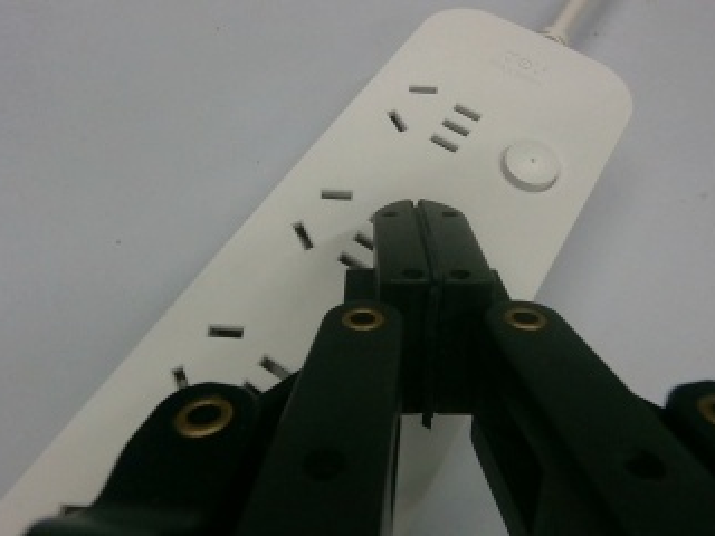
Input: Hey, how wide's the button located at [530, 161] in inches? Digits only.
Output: 0.6
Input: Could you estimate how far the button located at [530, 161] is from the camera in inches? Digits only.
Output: 4.9
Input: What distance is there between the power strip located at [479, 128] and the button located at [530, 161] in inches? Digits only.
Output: 0.7
